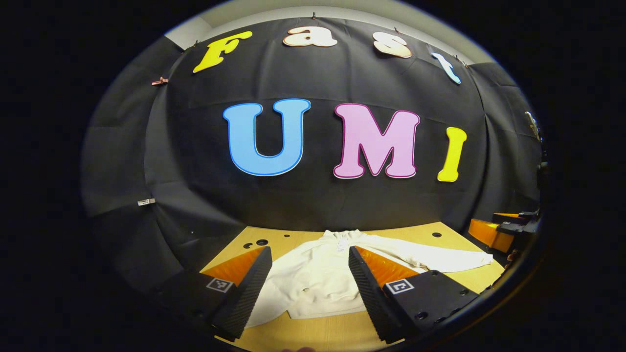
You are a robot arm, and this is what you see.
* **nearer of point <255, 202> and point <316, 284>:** point <316, 284>
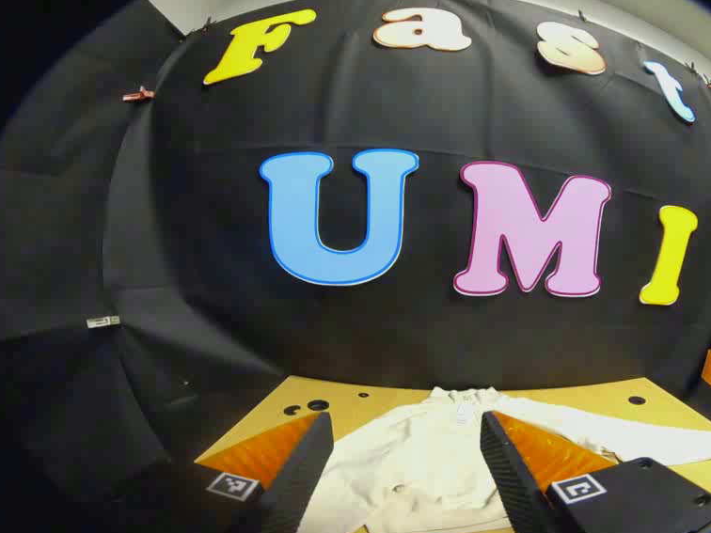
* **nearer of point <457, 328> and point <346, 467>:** point <346, 467>
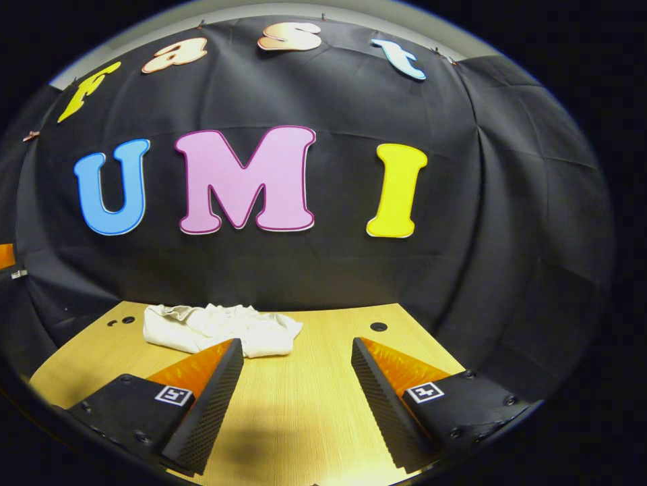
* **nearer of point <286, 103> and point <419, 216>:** point <286, 103>
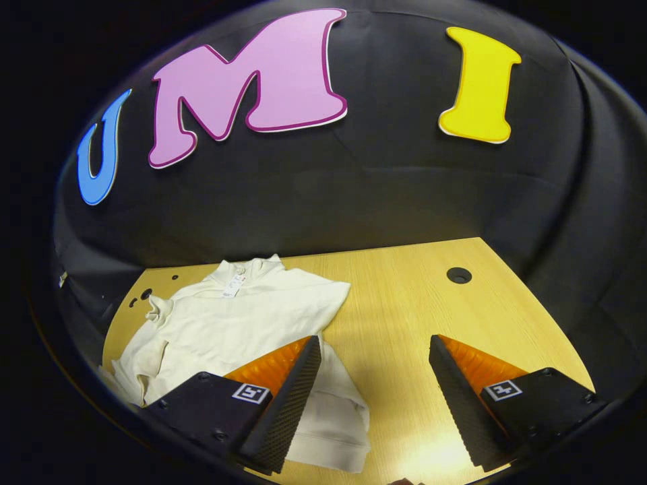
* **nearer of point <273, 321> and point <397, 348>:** point <397, 348>
